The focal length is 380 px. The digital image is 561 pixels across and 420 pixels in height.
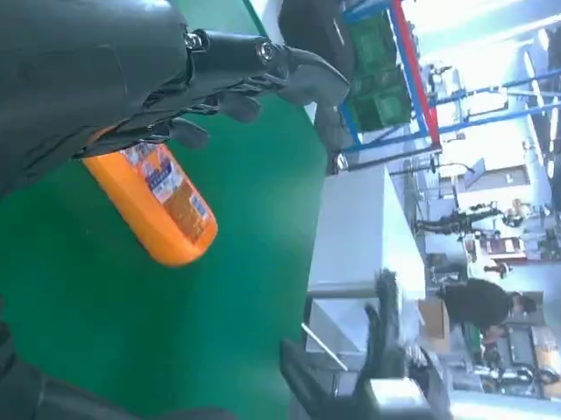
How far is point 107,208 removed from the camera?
1.142ft

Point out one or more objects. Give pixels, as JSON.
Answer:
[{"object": "bottle", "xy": [159, 206]}]

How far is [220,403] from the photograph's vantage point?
454mm

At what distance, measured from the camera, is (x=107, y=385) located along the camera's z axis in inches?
12.33

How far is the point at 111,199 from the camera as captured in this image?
34.4cm
